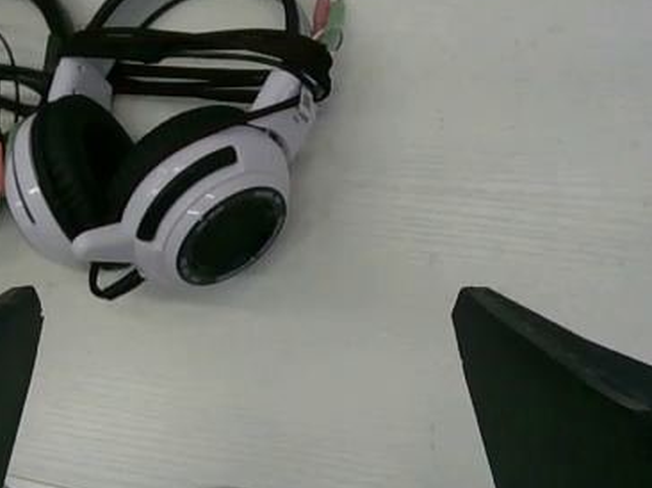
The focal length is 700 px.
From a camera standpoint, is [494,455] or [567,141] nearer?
[494,455]

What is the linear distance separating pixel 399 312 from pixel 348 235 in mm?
51

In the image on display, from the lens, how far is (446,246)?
15.46 inches

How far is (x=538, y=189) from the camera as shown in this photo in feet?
1.275

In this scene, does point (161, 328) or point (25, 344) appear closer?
point (25, 344)

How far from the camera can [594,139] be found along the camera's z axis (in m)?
0.387

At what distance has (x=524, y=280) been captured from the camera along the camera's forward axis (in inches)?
15.15

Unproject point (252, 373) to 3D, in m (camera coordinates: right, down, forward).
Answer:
(-0.043, 0.073, 0.401)

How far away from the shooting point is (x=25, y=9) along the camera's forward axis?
0.451m

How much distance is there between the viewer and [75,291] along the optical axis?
0.423 metres

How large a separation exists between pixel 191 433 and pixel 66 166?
0.170 m

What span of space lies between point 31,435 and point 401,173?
27.1cm

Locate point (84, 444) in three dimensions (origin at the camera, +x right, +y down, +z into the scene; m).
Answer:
(-0.143, 0.119, 0.412)

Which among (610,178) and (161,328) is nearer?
(610,178)

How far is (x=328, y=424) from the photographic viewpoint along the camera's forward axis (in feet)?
1.286

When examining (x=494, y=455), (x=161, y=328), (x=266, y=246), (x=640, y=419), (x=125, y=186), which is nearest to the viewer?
(x=640, y=419)

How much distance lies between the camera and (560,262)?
38.3 cm

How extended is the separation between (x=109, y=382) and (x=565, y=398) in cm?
35.6

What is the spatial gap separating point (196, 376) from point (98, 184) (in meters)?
0.130

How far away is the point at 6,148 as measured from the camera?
1.292ft

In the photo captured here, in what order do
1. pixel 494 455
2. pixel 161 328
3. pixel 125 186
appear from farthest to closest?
pixel 161 328, pixel 125 186, pixel 494 455

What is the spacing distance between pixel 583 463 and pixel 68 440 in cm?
37.7

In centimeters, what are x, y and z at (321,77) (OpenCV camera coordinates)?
(-0.3, -8.8, 36.8)
